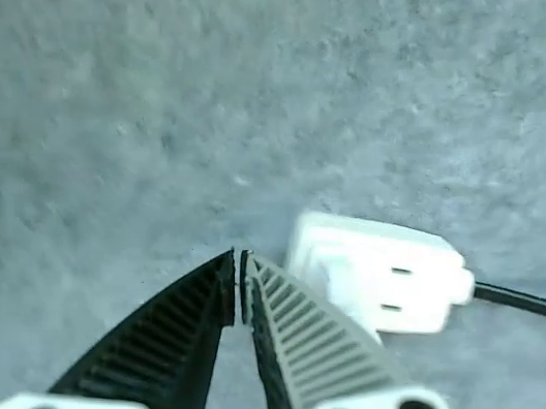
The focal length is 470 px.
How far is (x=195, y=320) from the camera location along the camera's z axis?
104 mm

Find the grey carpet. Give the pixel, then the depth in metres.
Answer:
[85,108], 0.153 metres

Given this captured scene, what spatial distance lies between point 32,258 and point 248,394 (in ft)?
0.30

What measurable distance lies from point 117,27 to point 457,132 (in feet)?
0.36

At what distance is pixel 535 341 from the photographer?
0.525 feet

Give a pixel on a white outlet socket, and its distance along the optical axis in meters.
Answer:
(378, 275), 0.135 meters

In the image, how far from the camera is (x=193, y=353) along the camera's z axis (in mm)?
95

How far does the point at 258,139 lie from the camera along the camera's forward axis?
15.1cm

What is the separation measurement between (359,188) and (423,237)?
2.5 cm

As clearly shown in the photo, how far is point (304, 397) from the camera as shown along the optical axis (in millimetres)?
81

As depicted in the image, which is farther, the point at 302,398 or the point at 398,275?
the point at 398,275

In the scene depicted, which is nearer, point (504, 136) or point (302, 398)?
point (302, 398)

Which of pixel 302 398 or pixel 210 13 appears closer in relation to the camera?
pixel 302 398

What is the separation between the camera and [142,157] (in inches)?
6.10

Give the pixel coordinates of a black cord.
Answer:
[534,304]

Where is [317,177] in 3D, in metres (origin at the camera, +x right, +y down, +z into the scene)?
(0.015, -0.009, 0.152)

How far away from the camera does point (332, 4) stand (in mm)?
140

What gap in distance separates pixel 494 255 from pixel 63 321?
0.15 meters

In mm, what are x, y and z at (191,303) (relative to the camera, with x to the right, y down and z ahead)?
(-19, 23, 109)

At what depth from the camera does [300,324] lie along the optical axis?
0.10m
